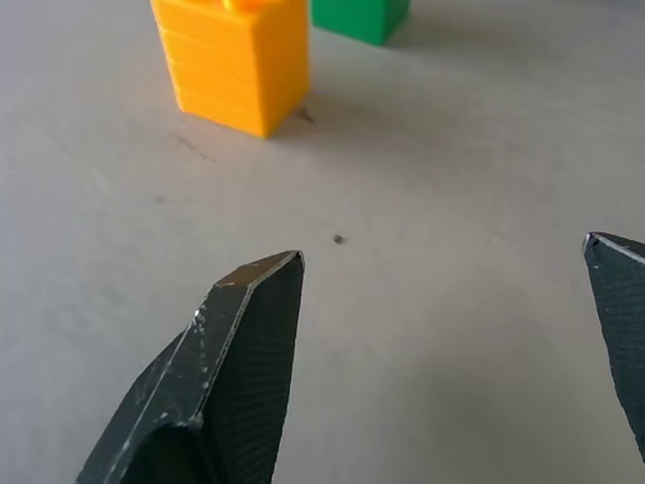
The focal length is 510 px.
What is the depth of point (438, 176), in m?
0.164
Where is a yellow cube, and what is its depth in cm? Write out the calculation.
Location: (231, 36)
Edges: (161, 41), (306, 38)
Size in pixels = √((306 - 161)² + (41 - 38)²) = 145 px
Physical size ≈ 4.5 cm
Depth = focal length × physical size / size in pixels = 510 × 4.5 / 145 = 15.8 cm
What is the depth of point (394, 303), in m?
0.132
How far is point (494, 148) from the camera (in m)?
0.175
